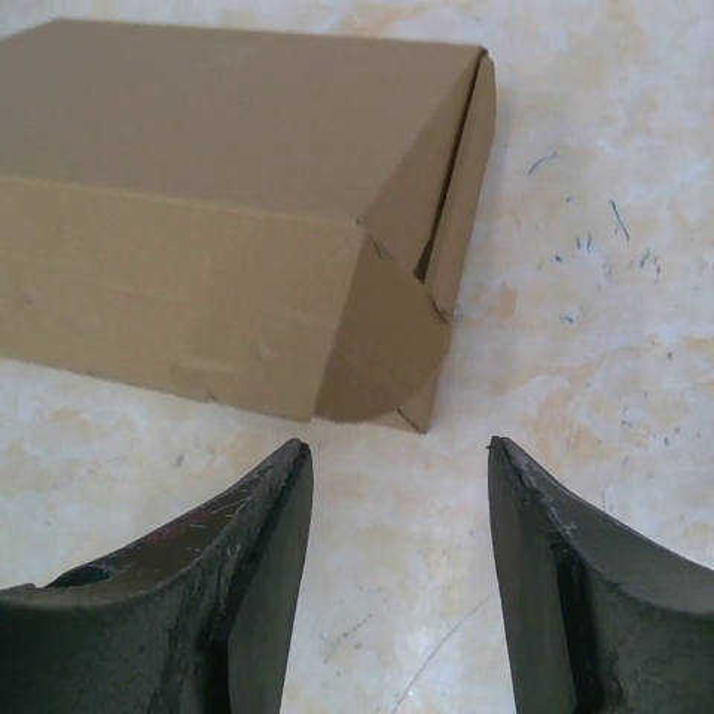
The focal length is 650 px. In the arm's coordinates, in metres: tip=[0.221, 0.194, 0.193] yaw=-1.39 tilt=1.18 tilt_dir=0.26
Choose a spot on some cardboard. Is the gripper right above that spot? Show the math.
Cardboard: at (150, 207)
Spot straight below the gripper: (473, 511)
Error right in the image ≈ -0.081 m
Error up in the image ≈ 0.079 m
Image right, in the arm's axes = (cos(yaw), sin(yaw)) = (cos(-1.39), sin(-1.39)) = (0.180, -0.984)
Image up, in the arm's axes = (-sin(yaw), cos(yaw)) = (0.984, 0.180)
Move = error right × image right + error up × image up = -0.081 × (0.180, -0.984) + 0.079 × (0.984, 0.180) = (0.063, 0.094) m
Target = tip + move = (0.221, 0.194) + (0.063, 0.094) = (0.284, 0.288) m
Distance to move = √(0.063² + 0.094²) = 0.113 m
Lined up (within 0.02 m)? 0.113 ≥ 0.02, so no
